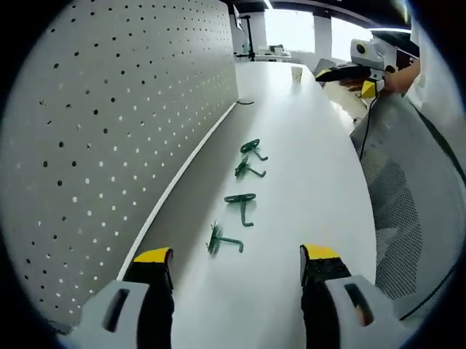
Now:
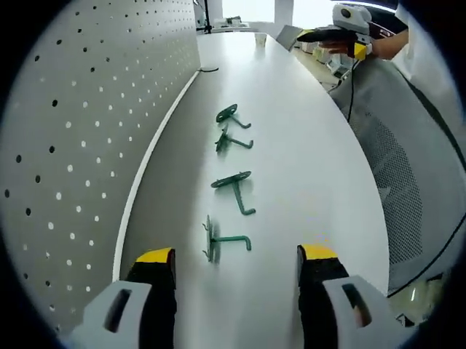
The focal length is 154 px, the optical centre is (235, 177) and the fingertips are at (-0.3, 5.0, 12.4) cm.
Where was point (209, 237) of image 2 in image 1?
[212, 234]
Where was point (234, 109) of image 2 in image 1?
[256, 143]
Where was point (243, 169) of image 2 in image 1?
[252, 192]
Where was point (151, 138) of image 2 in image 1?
[180, 165]
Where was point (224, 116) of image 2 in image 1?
[247, 148]
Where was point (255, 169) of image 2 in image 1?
[261, 193]
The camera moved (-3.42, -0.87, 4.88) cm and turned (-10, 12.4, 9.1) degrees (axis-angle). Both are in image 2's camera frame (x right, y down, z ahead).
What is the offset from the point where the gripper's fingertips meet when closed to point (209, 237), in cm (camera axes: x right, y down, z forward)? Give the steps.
Match in image 1: (212, 234)
Lens distortion: small
Corrected for the turn = (212, 234) rotated by (10, -12.4, -9.1) degrees = (186, 213)
Parallax in y = 213 - 237 = -24 px
Pixels from centre = 213 - 177 = 36 px
Depth = (focal length * move down - pixels from centre * move ahead) / parallax = (154 * (-0.87) - 36 * 4.88) / (-24) = (-133.98 - 175.68) / (-24) = -309.66 / (-24) = 12.9 cm
Right of the camera: about -2.3 cm
Down from the camera: about 5.3 cm
From the fingertips = (right, down, depth) - fingertips = (-2.3, 5.3, 12.9) - (-0.3, 5.0, 12.4) = (-2.0, 0.3, 0.5) cm
Would the fingertips close on that exact spot? maybe
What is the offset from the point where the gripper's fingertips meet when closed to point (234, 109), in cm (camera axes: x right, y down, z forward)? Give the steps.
Match in image 1: (256, 143)
Lens distortion: small
Corrected for the turn = (256, 143) rotated by (10, -12.4, -9.1) degrees = (215, 113)
Parallax in x = 215 - 234 = -19 px
Pixels from centre = 215 - 235 = -20 px
Depth = (focal length * move right - pixels from centre * move ahead) / parallax = (154 * (-3.42) - (-20) * 4.88) / (-19) = (-526.68 - (-97.6)) / (-19) = -429.08 / (-19) = 22.6 cm
Right of the camera: about -0.2 cm
Down from the camera: about -10.8 cm
From the fingertips = (right, down, depth) - fingertips = (-0.2, -10.8, 22.6) - (-0.3, 5.0, 12.4) = (0.1, -15.8, 10.2) cm
Would the fingertips close on that exact spot? no
